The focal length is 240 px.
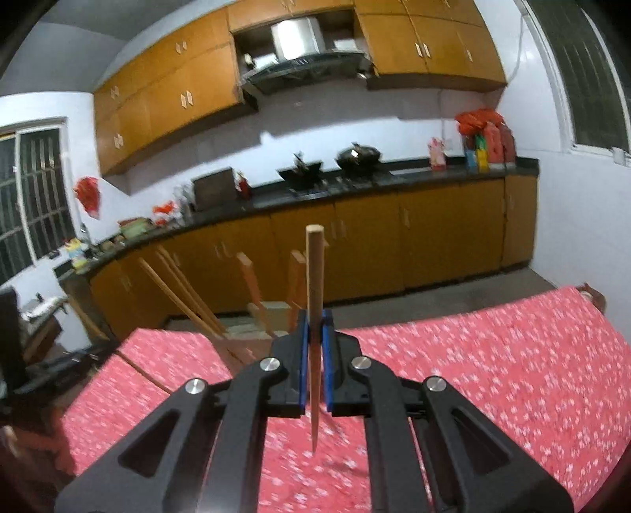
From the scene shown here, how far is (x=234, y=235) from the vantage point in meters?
1.47

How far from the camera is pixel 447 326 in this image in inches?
15.79

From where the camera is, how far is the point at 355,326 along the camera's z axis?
1390 mm

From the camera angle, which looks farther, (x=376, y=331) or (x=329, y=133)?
(x=329, y=133)

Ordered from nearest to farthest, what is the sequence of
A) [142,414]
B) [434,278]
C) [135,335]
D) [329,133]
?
1. [142,414]
2. [135,335]
3. [434,278]
4. [329,133]

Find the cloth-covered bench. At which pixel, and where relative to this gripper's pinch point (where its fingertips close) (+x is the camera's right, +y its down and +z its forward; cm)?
(493, 375), offset (27.6, 14.6, 13.8)

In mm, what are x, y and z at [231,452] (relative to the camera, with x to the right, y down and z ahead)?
(-20, 47, 42)

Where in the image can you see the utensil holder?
[256,319]

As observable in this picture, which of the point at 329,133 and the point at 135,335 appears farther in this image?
the point at 329,133

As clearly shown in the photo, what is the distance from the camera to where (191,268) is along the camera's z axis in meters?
1.58

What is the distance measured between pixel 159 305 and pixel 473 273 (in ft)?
8.00

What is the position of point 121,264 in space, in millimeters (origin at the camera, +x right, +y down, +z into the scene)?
(-1403, 48, 1347)

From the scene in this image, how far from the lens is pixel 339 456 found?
0.23m

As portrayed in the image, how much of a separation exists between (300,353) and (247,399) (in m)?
0.03

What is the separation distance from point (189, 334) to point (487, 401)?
630 millimetres

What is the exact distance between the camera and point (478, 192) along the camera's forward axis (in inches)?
48.63

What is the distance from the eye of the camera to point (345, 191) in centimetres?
132.3

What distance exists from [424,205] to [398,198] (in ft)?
0.57

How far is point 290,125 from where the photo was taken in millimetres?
1706
